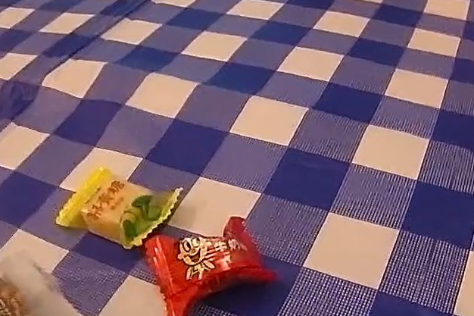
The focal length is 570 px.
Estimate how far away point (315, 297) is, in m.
0.19
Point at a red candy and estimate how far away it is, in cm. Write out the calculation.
Location: (191, 267)
Endpoints: (158, 283), (251, 240)
Size in the image = sqrt((251 - 158)^2 + (283 - 240)^2) = 102 px
True size ≈ 3.5 cm
Depth = focal length * true size / size in the image = 570 * 3.5 / 102 = 19.6 cm
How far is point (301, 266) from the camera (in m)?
0.20
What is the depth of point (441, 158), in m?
0.23
